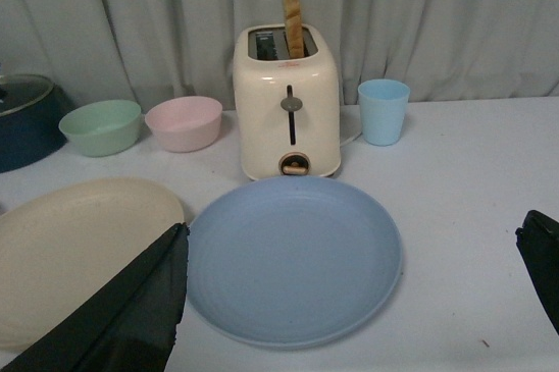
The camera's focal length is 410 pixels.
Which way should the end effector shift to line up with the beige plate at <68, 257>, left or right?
Left.

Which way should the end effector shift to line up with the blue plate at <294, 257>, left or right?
Left.

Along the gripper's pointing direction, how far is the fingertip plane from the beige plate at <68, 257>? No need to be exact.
Around 23 centimeters to go.

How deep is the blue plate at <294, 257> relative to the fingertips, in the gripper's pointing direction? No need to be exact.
About 23 centimeters along the axis.

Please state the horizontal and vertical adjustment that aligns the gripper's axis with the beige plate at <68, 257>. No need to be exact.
It's 26 centimeters left and 27 centimeters down.

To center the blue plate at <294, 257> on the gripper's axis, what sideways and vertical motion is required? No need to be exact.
It's 2 centimeters left and 26 centimeters down.

